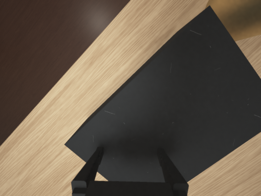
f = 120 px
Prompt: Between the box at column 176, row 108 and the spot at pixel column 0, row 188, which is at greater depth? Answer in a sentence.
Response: It's the spot at pixel column 0, row 188.

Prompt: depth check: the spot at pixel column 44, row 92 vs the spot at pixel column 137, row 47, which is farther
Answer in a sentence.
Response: The spot at pixel column 44, row 92 sits farther back.

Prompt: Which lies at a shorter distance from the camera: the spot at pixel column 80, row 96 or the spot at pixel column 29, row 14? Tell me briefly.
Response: Going with the spot at pixel column 80, row 96.

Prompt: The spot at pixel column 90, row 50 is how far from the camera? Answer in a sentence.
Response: The spot at pixel column 90, row 50 sits about 223 mm away.

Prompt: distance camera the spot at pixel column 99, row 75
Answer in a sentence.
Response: The spot at pixel column 99, row 75 sits about 234 mm away.

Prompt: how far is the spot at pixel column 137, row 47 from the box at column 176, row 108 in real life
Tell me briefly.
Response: Approximately 135 mm.

